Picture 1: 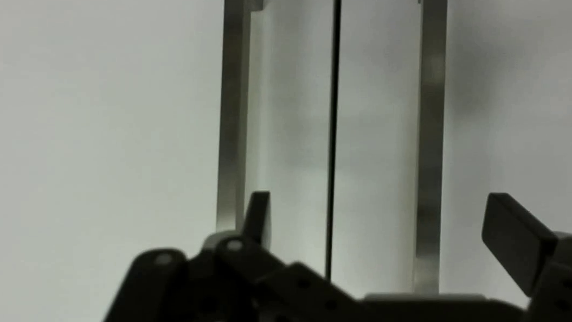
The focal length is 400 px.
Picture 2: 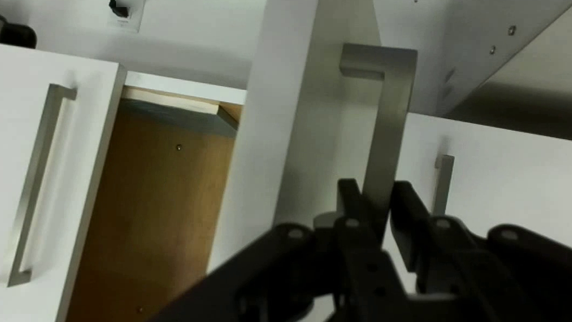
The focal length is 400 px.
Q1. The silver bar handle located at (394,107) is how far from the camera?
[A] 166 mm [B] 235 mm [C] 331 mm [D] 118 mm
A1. A

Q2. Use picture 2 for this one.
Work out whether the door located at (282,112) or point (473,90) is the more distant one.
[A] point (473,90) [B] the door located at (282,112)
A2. A

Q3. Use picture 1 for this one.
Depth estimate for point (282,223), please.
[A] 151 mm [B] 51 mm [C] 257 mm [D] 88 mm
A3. C

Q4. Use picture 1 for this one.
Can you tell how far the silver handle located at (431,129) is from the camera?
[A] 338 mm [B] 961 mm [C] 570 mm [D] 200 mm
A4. D

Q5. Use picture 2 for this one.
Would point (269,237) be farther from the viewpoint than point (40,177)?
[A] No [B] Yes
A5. A

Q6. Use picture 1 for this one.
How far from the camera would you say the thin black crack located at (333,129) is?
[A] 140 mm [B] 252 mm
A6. B

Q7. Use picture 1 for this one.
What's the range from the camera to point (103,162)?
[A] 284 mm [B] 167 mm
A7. A

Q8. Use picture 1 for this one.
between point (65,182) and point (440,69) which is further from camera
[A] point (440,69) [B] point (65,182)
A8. B

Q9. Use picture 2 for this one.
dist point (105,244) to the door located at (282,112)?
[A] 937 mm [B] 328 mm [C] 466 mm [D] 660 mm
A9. C

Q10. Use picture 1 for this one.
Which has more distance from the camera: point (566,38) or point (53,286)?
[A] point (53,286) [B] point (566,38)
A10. A

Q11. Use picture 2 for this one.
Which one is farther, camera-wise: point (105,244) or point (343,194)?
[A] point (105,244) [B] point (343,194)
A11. A

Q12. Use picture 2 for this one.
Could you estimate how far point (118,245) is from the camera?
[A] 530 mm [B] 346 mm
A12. A

